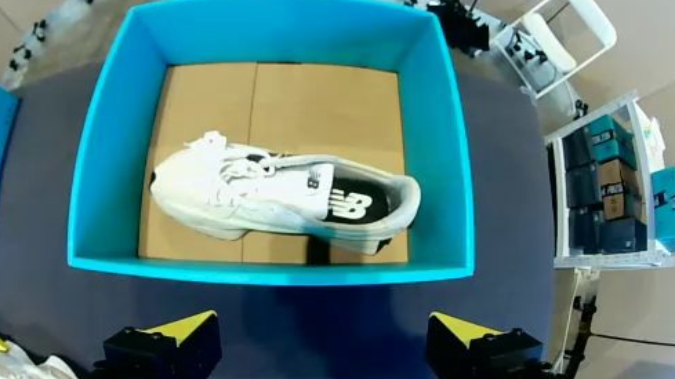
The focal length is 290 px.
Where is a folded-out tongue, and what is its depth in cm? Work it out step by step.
Position in the image: (302, 189)
Edges: (261, 182), (328, 191)
Size in the image = sqrt((328 - 261)**2 + (191 - 182)**2) = 68 px
True size ~ 6.3 cm
Distance from the camera = focal length * true size / size in the image = 290 * 6.3 / 68 = 26.9 cm
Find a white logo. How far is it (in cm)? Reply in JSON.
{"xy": [352, 204], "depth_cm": 32.1}
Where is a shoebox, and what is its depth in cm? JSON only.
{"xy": [282, 42], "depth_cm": 33.5}
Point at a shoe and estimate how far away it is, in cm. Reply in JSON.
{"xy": [224, 189], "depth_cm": 26.5}
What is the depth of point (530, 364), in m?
0.063
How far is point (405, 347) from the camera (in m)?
0.353
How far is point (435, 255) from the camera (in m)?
0.299
